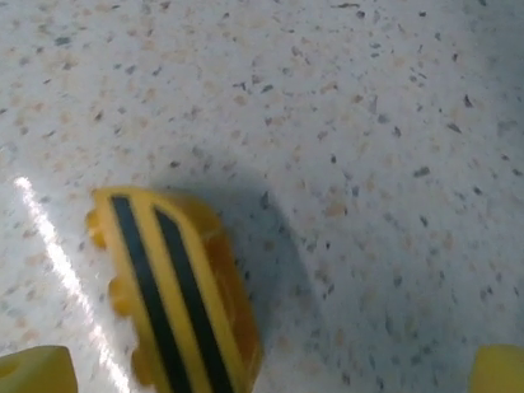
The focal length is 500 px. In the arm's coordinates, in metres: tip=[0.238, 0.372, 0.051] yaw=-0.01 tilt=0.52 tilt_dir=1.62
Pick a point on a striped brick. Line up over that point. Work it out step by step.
Striped brick: pixel (179, 321)
Spot straight below the gripper: (275, 325)
Error right in the picture ≈ -0.019 m
Error up in the picture ≈ 0.008 m
Picture right, in the arm's axes = (cos(yaw), sin(yaw)) = (cos(-0.01), sin(-0.01)) = (1.000, -0.010)
Picture up, in the arm's axes = (-sin(yaw), cos(yaw)) = (0.010, 1.000)
Move = error right × picture right + error up × picture up = -0.019 × (1.000, -0.010) + 0.008 × (0.010, 1.000) = (-0.019, 0.008) m
New position = tip + move = (0.238, 0.372) + (-0.019, 0.008) = (0.219, 0.380) m
Length of the move = √((-0.019)² + 0.008²) = 0.021 m
Already lined up (within 0.02 m)? 0.021 ≥ 0.02, so no
